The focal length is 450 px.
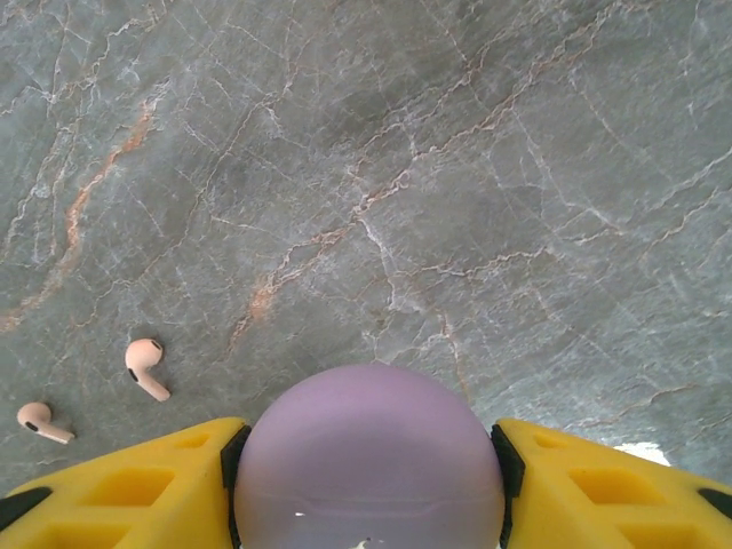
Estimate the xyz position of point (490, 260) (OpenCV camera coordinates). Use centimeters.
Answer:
(4.6, -0.4, 17.3)

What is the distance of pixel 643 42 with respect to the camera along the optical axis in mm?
149

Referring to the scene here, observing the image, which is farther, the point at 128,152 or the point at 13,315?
the point at 13,315

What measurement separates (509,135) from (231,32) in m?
0.126

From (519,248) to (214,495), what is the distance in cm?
13.5

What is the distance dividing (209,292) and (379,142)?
0.106 meters

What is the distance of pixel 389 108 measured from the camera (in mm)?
176

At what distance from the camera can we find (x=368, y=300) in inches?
7.46

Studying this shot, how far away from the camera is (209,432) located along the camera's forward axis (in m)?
0.081

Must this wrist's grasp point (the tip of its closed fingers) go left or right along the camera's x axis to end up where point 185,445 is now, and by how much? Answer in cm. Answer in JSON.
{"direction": "left", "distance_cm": 3.3}

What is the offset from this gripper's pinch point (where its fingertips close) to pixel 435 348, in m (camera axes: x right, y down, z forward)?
(0.026, -0.003, 0.091)

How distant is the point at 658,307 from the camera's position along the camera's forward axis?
15.9cm

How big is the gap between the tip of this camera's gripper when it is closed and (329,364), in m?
0.107

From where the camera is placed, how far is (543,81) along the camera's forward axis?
0.159m

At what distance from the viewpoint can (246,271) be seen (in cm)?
20.4

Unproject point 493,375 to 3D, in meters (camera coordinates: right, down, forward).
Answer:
(0.049, 0.042, 0.179)

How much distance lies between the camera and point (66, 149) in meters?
0.225

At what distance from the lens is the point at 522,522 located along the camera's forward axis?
0.075 m

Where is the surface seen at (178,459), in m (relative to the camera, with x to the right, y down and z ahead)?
(-0.031, 0.030, 0.071)

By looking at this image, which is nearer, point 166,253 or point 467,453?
point 467,453

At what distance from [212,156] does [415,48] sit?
3.93 inches

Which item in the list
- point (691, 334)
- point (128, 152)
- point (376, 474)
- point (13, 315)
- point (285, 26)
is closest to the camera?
point (376, 474)

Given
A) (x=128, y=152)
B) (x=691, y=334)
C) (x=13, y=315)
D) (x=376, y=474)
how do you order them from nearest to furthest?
(x=376, y=474) < (x=691, y=334) < (x=128, y=152) < (x=13, y=315)

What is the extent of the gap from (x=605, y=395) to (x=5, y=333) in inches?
12.28

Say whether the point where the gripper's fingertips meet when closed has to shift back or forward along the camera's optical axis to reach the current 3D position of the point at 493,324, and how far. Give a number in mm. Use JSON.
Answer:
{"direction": "forward", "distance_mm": 83}

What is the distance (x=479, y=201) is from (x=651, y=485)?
122 mm

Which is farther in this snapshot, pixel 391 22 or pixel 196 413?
pixel 196 413
